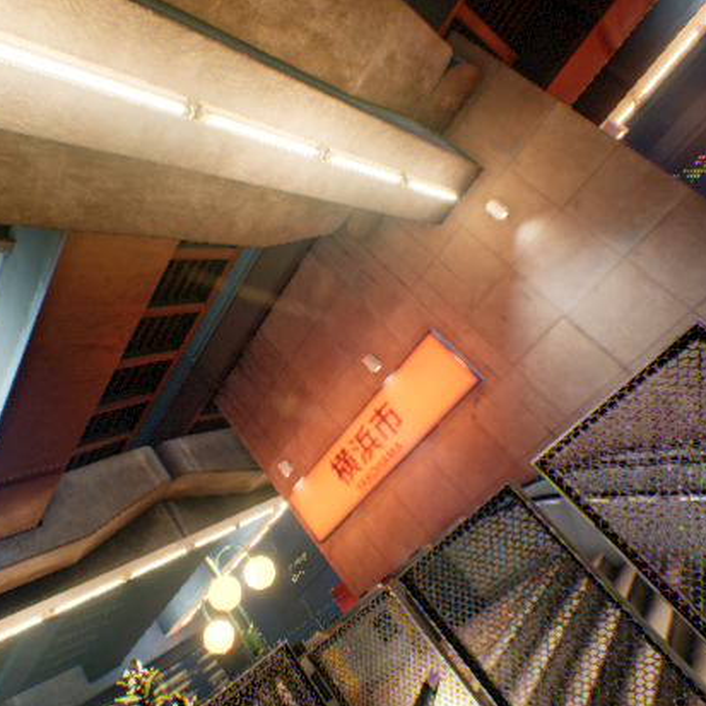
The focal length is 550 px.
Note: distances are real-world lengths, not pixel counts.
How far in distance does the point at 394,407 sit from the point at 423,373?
47.2 inches

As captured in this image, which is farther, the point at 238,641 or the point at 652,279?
the point at 238,641

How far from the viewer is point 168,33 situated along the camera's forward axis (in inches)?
208

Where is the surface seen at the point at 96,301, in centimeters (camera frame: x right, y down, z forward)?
(-454, -90, 927)

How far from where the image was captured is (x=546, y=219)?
1161 cm

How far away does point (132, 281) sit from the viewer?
9511 millimetres

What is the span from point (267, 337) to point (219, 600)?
11776mm

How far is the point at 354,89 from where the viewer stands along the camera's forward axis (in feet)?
28.2

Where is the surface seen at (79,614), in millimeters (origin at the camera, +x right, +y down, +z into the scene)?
(-13819, 13188, 26352)

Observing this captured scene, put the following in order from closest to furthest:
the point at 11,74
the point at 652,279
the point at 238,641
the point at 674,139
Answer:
the point at 11,74 < the point at 652,279 < the point at 674,139 < the point at 238,641

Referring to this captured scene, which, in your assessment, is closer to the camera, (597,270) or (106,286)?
(106,286)

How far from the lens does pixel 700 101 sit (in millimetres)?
31013

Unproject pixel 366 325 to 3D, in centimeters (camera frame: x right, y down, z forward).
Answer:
(30, -69, 1416)

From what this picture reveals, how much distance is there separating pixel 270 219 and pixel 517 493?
7.28 metres

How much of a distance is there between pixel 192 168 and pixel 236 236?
255cm

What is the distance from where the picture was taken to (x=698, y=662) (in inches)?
198

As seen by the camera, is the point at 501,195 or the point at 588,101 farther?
the point at 588,101

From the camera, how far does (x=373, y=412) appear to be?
14.1 meters

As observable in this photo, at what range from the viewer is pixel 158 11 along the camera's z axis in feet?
17.1

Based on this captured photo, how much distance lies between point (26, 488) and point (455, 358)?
10.3 metres

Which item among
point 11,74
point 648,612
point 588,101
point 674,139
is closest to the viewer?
point 11,74

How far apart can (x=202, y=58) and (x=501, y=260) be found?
26.6ft

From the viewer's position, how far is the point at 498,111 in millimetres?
11928
